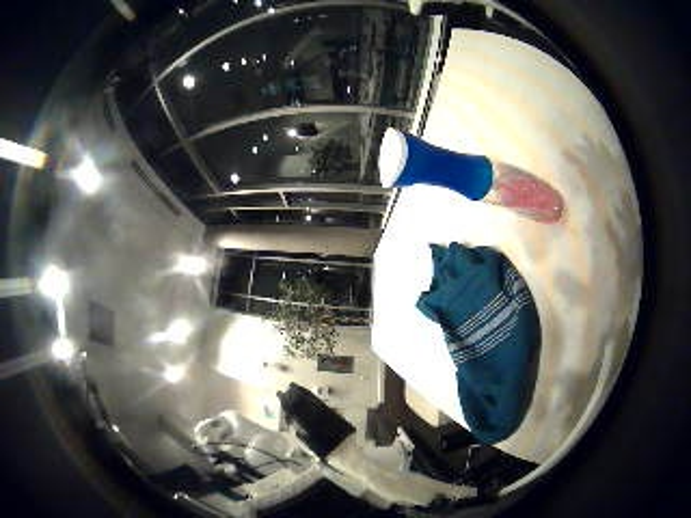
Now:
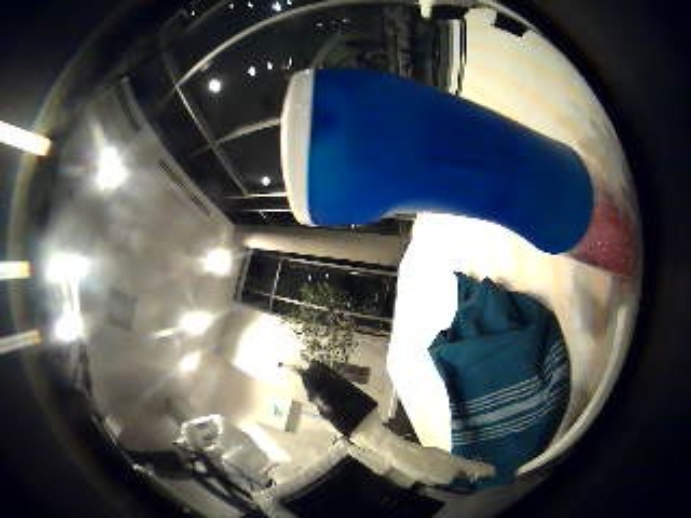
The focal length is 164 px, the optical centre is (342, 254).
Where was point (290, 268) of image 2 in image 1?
[263, 267]
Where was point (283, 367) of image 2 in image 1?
[269, 367]
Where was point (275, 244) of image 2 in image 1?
[247, 244]
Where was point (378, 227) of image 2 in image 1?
[347, 221]
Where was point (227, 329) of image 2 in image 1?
[208, 335]
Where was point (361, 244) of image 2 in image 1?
[331, 239]
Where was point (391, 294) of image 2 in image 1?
[366, 284]
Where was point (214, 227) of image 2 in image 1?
[185, 229]
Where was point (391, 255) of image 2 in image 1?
[361, 247]
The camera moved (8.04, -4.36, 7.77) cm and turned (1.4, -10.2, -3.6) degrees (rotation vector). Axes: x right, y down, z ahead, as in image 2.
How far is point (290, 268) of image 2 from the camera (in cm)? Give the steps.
In image 1: (263, 267)
Lens distortion: small
Corrected for the turn = (263, 267) rotated by (-1.4, 10.2, 3.6) degrees = (296, 266)
Shift in x = 296 - 290 = 6 px, too small to triangulate
Depth ≈ 425.7 cm
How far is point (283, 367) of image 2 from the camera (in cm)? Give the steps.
In image 1: (269, 367)
Lens distortion: too large to triangulate
Depth ≈ 292.0 cm
